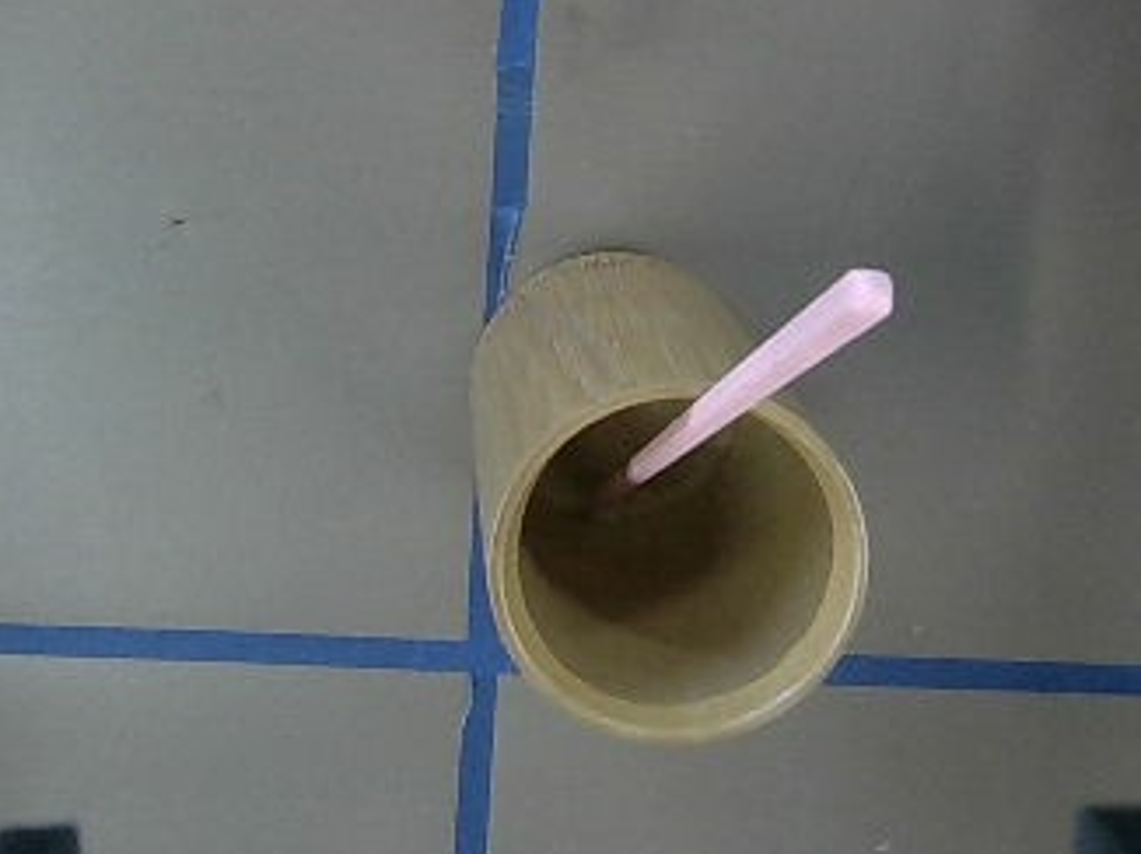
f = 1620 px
### 200 millimetres: is the cup at [677, 603] wider than that? Yes or no?
no

### what depth is the cup at [677, 603] at
Don't use digits.
four hundred millimetres

